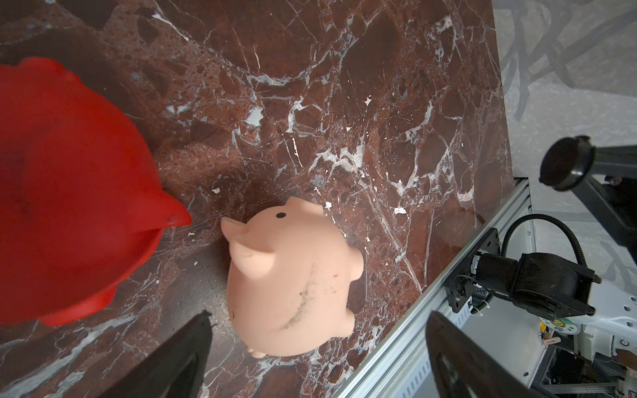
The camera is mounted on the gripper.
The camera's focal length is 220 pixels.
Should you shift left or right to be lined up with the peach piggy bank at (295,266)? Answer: Confirmed: left.
